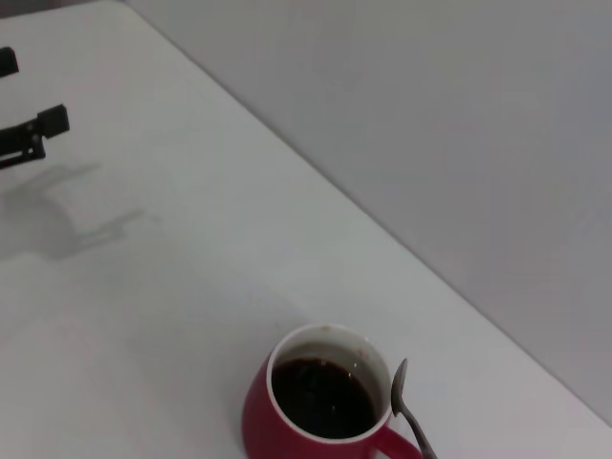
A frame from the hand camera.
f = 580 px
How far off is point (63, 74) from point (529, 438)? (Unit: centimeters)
55.7cm.
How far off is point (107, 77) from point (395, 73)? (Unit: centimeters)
33.3cm.
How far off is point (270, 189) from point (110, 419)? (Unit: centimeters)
25.8cm.
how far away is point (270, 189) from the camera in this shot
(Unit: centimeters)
56.3cm.
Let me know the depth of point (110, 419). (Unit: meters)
0.386m.
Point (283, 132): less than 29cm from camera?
No.
